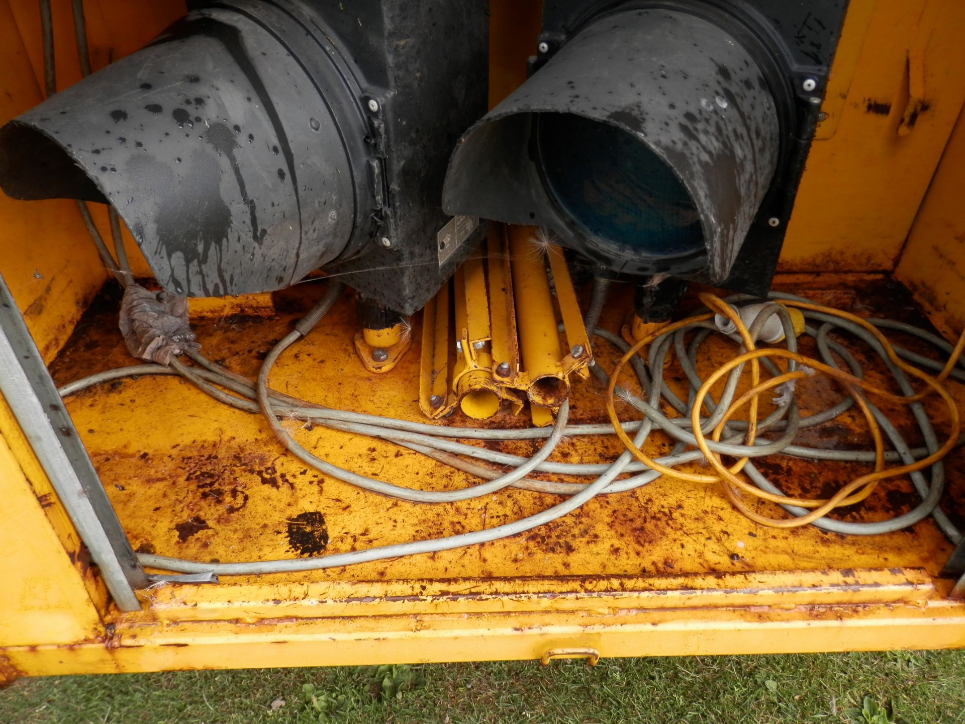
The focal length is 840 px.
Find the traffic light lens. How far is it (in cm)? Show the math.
Pixel: (615, 186)
Edge pixels: (537, 122), (699, 252)
Apparent size = √((699 - 537)² + (252 - 122)²) = 208 px
Physical size ≈ 19.0 cm
Depth = focal length × physical size / apparent size = 840 × 19.0 / 208 = 76.7 cm
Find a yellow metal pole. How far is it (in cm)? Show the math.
Pixel: (537, 321)
Edge pixels: (519, 226), (550, 405)
Apparent size = √((550 - 519)² + (405 - 226)²) = 182 px
Physical size ≈ 20.0 cm
Depth = focal length × physical size / apparent size = 840 × 20.0 / 182 = 92.3 cm
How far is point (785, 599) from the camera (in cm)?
75.2
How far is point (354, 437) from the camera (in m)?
0.90
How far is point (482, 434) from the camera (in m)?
0.89
